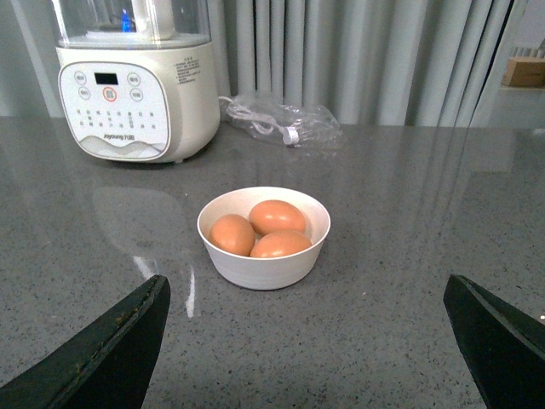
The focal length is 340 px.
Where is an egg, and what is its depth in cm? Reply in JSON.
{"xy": [281, 243], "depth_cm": 27.8}
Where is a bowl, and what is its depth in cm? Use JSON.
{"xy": [250, 273], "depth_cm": 26.9}
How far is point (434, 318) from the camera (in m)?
0.265
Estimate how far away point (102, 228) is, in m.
0.372
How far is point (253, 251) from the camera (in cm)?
28.6
